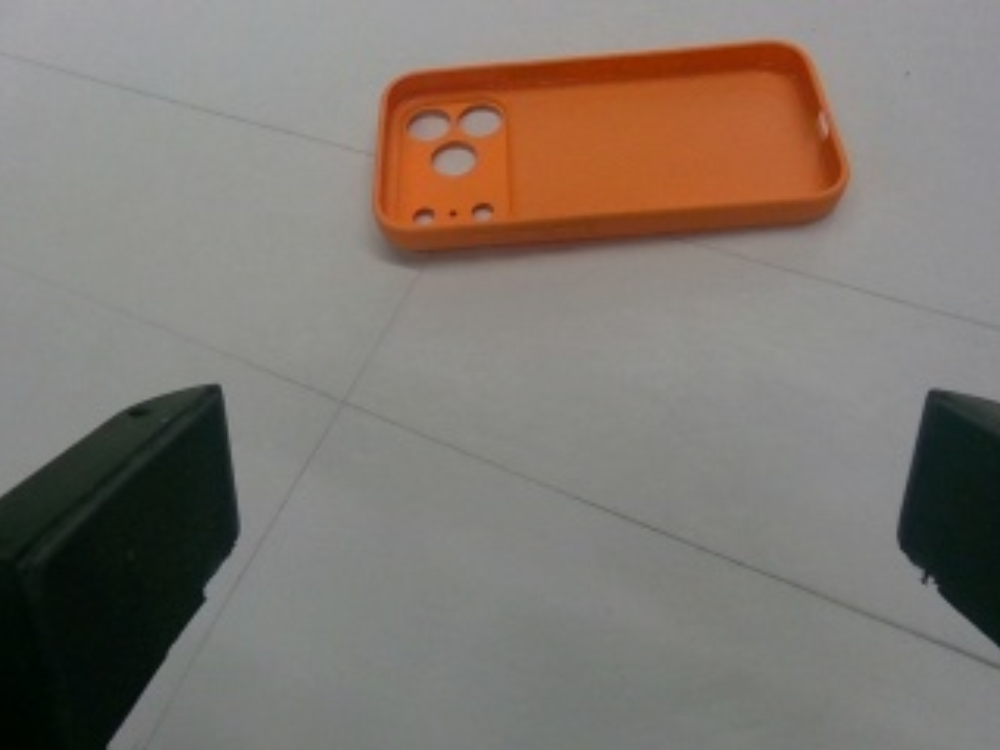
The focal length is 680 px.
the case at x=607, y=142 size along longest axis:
0.158 m.
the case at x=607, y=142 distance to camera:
0.243 m.
